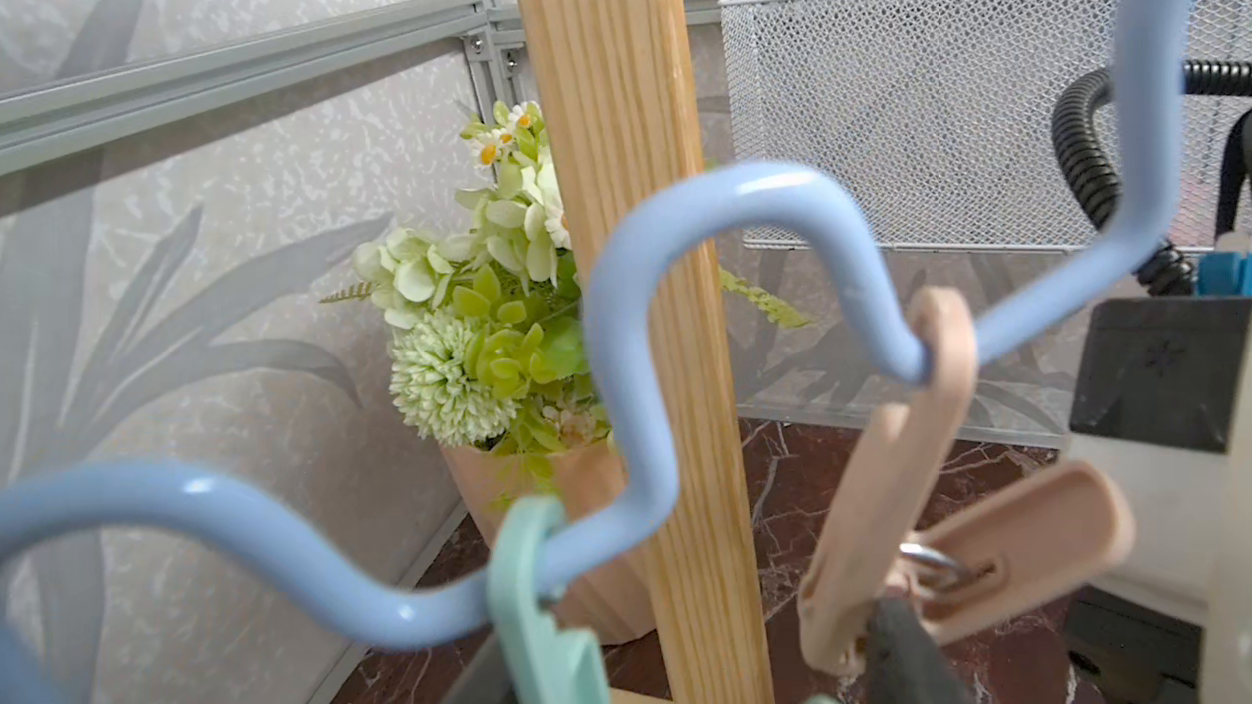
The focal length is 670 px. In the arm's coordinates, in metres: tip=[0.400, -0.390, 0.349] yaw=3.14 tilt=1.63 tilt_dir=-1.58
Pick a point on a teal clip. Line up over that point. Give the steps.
Teal clip: pixel (572, 686)
Going straight down, the gripper lands at: (707, 633)
Gap right in the picture ≈ -0.014 m
Gap up in the picture ≈ -0.014 m
Picture right, in the arm's axes = (cos(yaw), sin(yaw)) = (cos(3.14), sin(3.14)) = (-1.000, 0.002)
Picture up, in the arm's axes = (-sin(yaw), cos(yaw)) = (-0.002, -1.000)
Move = gap right · picture right + gap up · picture up = -0.014 · (-1.000, 0.002) + (-0.014) · (-0.002, -1.000) = (0.014, 0.014) m
Goal = tip + move = (0.400, -0.390) + (0.014, 0.014) = (0.414, -0.376) m
Length of the move = √(0.014² + 0.014²) = 0.01980 m
Lined up to begin with (within 0.02 m)? 0.01980 < 0.02, so yes
